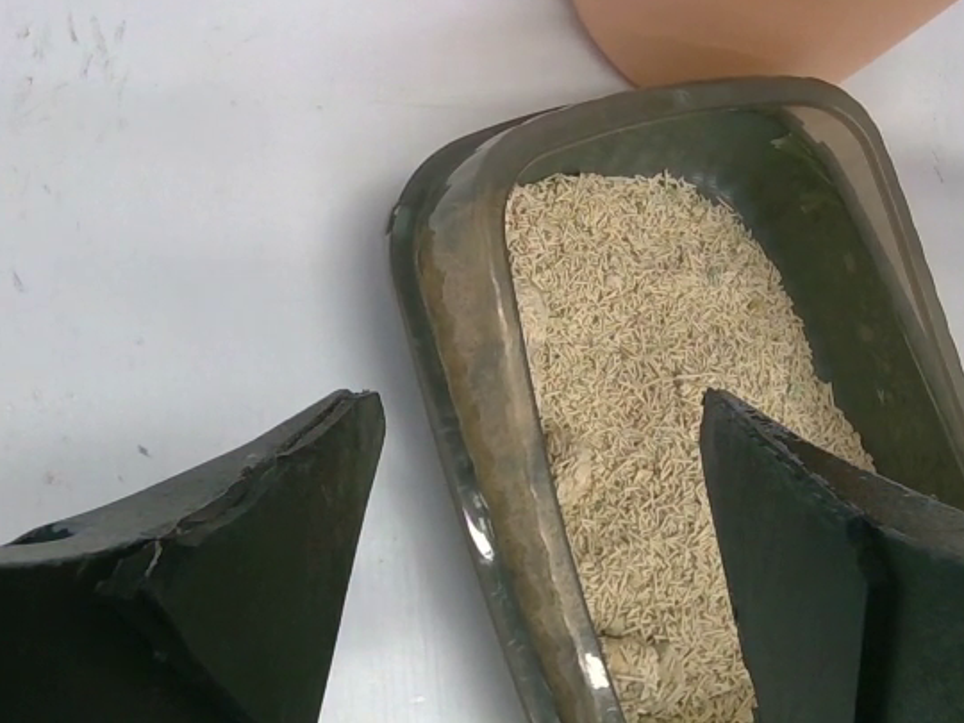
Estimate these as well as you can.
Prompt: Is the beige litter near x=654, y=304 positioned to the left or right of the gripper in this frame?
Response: right

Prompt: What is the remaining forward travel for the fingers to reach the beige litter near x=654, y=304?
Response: ~6.7 in

